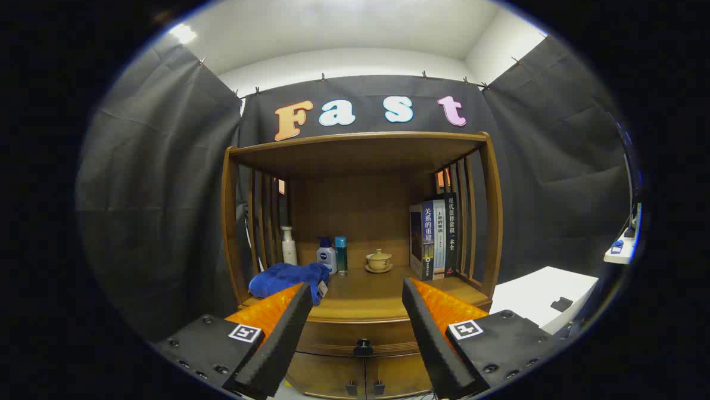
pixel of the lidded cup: (380, 260)
